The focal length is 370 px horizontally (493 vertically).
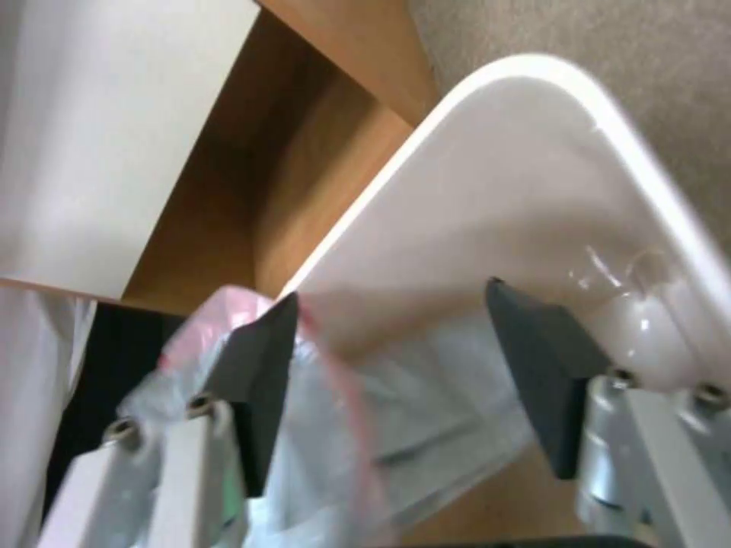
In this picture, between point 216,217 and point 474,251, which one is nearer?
point 474,251

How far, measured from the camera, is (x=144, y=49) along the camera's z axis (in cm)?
28.7

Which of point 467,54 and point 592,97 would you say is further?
point 467,54

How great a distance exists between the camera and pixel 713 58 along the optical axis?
0.319m

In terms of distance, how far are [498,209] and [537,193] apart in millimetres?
21

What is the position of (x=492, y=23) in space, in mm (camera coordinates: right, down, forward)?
(164, -247, 479)

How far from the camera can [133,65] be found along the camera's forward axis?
0.292 m

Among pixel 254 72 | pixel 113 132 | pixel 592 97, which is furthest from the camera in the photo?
pixel 254 72

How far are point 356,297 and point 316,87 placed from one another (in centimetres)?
43.1

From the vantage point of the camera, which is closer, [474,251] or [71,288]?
[474,251]

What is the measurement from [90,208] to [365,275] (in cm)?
31.9

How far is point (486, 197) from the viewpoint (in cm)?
20.4

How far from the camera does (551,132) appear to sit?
0.164m

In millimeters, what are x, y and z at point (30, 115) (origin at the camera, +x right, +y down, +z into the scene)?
(-270, -97, 293)

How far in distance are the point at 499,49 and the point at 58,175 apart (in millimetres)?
493

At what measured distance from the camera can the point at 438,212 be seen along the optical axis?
0.674ft

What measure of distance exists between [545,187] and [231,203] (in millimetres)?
601

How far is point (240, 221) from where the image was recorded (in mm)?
684

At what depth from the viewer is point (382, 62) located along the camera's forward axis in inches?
15.85

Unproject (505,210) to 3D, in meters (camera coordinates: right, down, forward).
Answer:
(0.081, -0.029, 0.215)

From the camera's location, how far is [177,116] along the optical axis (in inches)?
13.09

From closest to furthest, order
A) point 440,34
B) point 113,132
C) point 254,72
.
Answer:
point 113,132 < point 440,34 < point 254,72

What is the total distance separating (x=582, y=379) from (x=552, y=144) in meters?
0.121
